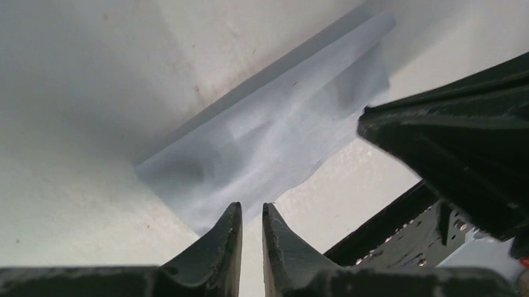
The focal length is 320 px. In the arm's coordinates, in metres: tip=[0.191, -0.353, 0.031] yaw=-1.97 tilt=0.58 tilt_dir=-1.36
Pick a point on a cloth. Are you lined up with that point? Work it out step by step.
Cloth: at (254, 151)
Spot straight below the gripper: (232, 186)
Offset right in the image ≈ 0.013 m
Offset up in the image ≈ 0.018 m
Image right, in the arm's axes = (cos(yaw), sin(yaw)) = (cos(-1.97), sin(-1.97)) = (-0.389, -0.921)
Image up, in the arm's axes = (-sin(yaw), cos(yaw)) = (0.921, -0.389)
Move = offset right * image right + offset up * image up = 0.013 * (-0.389, -0.921) + 0.018 * (0.921, -0.389) = (0.012, -0.019) m
Goal = tip + move = (0.191, -0.353) + (0.012, -0.019) = (0.203, -0.372) m
Distance to move = sqrt(0.012^2 + (-0.019)^2) = 0.022 m
Lined up (within 0.02 m)? 0.022 >= 0.02, so no
